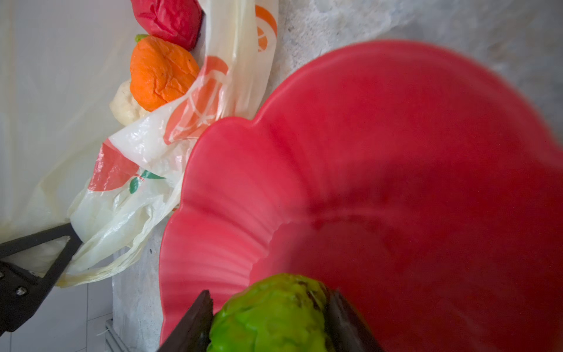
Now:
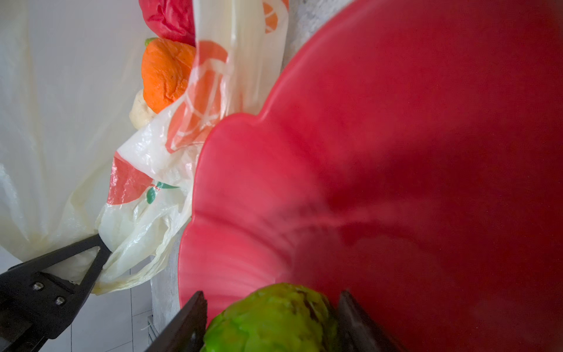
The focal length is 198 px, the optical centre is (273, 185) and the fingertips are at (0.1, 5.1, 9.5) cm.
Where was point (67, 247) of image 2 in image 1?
[32, 235]
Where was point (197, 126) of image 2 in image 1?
[195, 123]
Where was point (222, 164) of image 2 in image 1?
[214, 158]
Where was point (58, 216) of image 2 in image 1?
[24, 202]
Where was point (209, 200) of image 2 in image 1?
[198, 191]
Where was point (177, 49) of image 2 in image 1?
[168, 49]
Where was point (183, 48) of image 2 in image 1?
[174, 48]
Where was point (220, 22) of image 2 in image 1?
[226, 42]
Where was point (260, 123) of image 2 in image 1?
[253, 127]
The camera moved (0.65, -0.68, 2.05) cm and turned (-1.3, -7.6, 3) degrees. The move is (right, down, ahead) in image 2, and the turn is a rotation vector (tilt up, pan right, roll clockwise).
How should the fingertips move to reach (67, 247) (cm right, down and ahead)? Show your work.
Same point in image 1: (32, 235)
Lens distortion: small
Without the rotation = (32, 235) rotated by (1.3, 7.6, -3) degrees = (92, 234)
Disparity in x = 92 - 67 = 25 px
Pixels from centre = 92 - 273 = -181 px
Depth = (focal length × move right - pixels from centre × move ahead) / disparity = (198 × 0.65 - (-181) × 2.05) / 25 = (128.7 - (-371.05)) / 25 = 499.75 / 25 = 20.0 cm
Right of the camera ≈ -20.9 cm
Down from the camera ≈ 5.8 cm
From the fingertips = (right, down, depth) - fingertips = (-20.9, 5.8, 20.0) - (0.1, 5.1, 9.5) = (-21.0, 0.7, 10.5) cm
Would the fingertips close on that exact spot? no
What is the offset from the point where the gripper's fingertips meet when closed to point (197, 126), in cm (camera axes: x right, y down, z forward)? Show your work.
Same point in image 1: (195, 123)
Lens distortion: small
Without the rotation = (195, 123) rotated by (1.3, 7.6, -3) degrees = (220, 124)
Disparity in x = 220 - 197 = 23 px
Pixels from centre = 220 - 273 = -53 px
Depth = (focal length × move right - pixels from centre × move ahead) / disparity = (198 × 0.65 - (-53) × 2.05) / 23 = (128.7 - (-108.65)) / 23 = 237.35 / 23 = 10.3 cm
Right of the camera ≈ -4.0 cm
Down from the camera ≈ -2.8 cm
From the fingertips = (right, down, depth) - fingertips = (-4.0, -2.8, 10.3) - (0.1, 5.1, 9.5) = (-4.1, -7.9, 0.8) cm
Would the fingertips close on that exact spot? no
